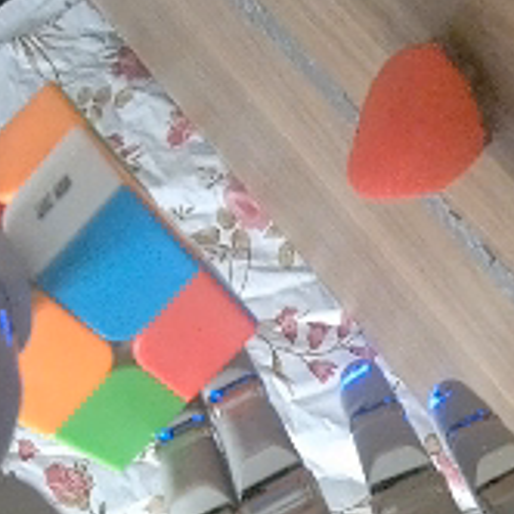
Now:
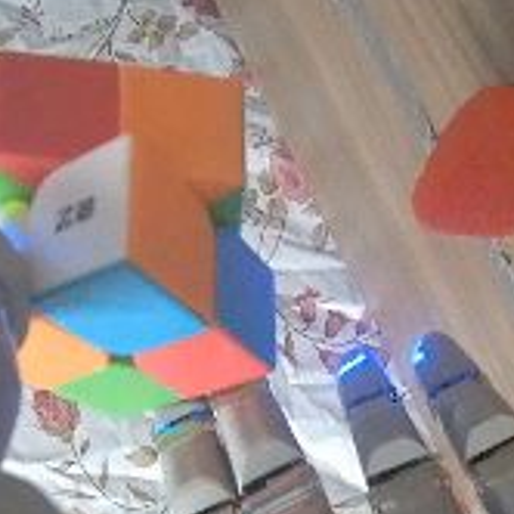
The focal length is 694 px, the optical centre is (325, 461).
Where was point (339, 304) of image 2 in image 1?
[317, 315]
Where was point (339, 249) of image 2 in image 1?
[306, 263]
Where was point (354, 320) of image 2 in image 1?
[335, 326]
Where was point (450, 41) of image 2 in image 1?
[356, 27]
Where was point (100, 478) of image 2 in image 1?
out of view
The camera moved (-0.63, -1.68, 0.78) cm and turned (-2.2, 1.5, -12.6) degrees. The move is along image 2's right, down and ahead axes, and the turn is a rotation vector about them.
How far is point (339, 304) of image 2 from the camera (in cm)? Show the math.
Match in image 1: (317, 315)
Lens distortion: small, but non-square pixels can throw off triangulation
Depth ≈ 57.4 cm
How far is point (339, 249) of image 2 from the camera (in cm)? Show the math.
Match in image 1: (306, 263)
Lens distortion: small, but non-square pixels can throw off triangulation
Depth ≈ 57.4 cm
